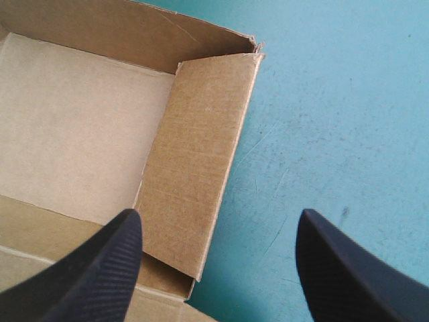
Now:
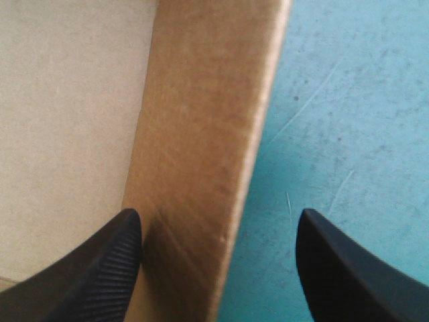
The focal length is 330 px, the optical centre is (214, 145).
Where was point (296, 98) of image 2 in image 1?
[261, 132]
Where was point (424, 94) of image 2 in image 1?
[319, 135]
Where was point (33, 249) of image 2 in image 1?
[113, 205]
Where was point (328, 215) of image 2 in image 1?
[276, 192]
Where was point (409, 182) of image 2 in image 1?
[315, 176]
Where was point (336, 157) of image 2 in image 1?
[279, 162]
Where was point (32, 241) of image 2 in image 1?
[113, 200]
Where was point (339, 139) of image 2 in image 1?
[281, 153]
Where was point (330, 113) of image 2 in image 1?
[277, 140]
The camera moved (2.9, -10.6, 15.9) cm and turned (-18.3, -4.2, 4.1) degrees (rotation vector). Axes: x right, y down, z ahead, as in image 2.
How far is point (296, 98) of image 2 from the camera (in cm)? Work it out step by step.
Match in image 1: (261, 132)
Lens distortion: small
With the camera's turn undone = (261, 132) rotated by (18.3, 4.2, -4.1) degrees = (285, 16)
Parallax in y = 16 - 98 = -82 px
Pixels from centre = 16 - 145 = -129 px
Depth = (focal length * move down - pixels from centre * move ahead) / parallax = (330 * (-10.6) - (-129) * 15.9) / (-82) = (-3498 - (-2051.1)) / (-82) = -1446.9 / (-82) = 17.6 cm
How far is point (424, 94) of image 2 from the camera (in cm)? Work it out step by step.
Match in image 1: (319, 135)
Lens distortion: small
With the camera's turn undone = (319, 135) rotated by (18.3, 4.2, -4.1) degrees = (350, 13)
Parallax in y = 13 - 94 = -81 px
Pixels from centre = 13 - 145 = -132 px
Depth = (focal length * move down - pixels from centre * move ahead) / parallax = (330 * (-10.6) - (-132) * 15.9) / (-81) = (-3498 - (-2098.8)) / (-81) = -1399.2 / (-81) = 17.3 cm
